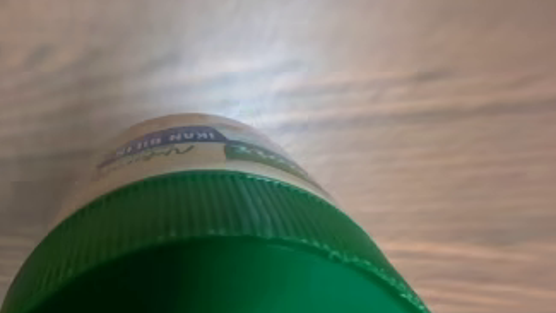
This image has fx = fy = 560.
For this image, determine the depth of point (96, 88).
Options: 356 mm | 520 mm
356 mm
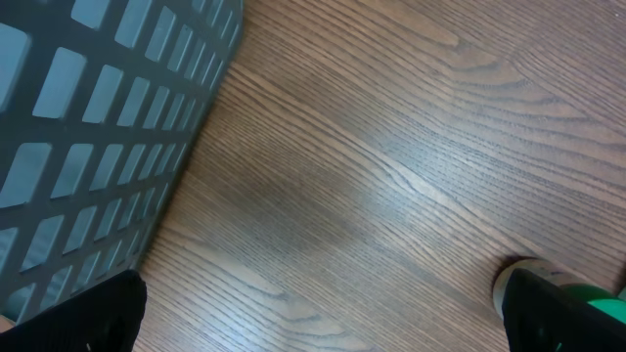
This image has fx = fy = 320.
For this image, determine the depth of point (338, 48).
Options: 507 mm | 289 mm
289 mm
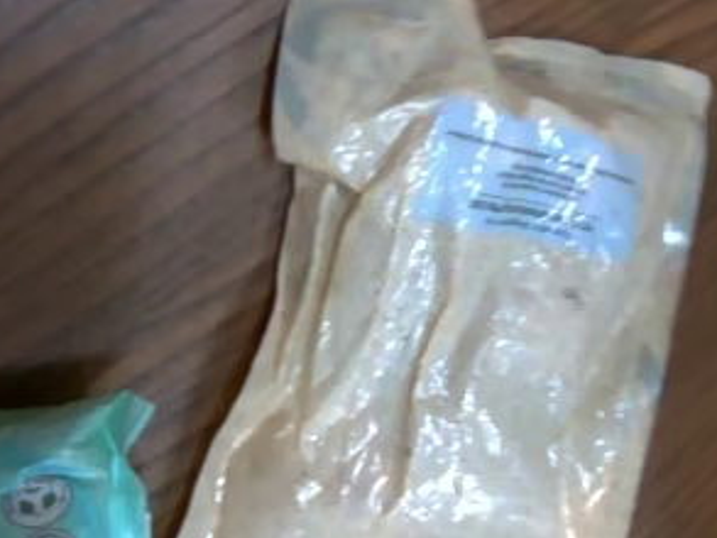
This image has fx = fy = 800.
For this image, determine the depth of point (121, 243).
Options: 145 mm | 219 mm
219 mm
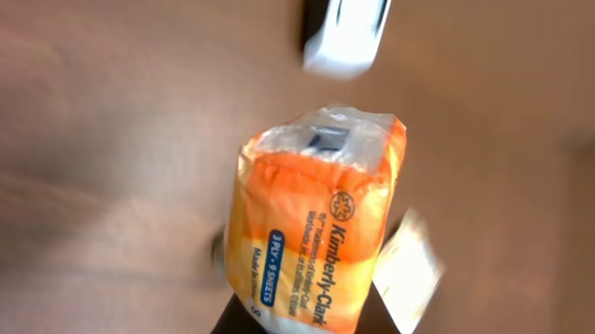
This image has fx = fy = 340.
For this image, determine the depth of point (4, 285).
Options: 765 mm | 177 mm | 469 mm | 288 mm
288 mm
